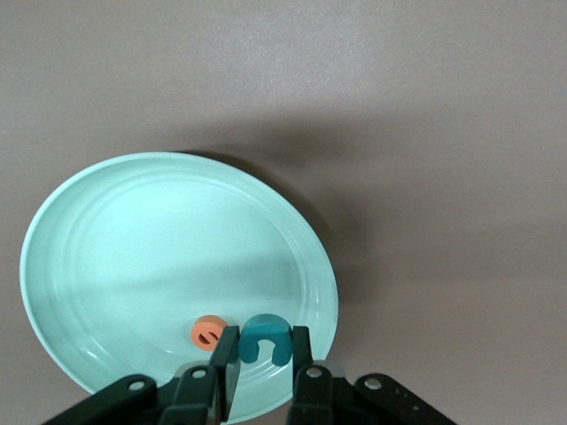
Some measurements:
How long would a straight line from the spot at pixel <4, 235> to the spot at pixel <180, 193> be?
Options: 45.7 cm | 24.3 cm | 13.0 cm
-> 13.0 cm
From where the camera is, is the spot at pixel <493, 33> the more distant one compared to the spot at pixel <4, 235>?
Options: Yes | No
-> No
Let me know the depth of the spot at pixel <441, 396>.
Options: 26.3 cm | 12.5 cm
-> 26.3 cm
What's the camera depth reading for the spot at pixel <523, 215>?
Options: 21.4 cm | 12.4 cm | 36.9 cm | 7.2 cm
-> 21.4 cm
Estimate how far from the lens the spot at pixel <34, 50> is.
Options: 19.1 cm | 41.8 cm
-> 19.1 cm
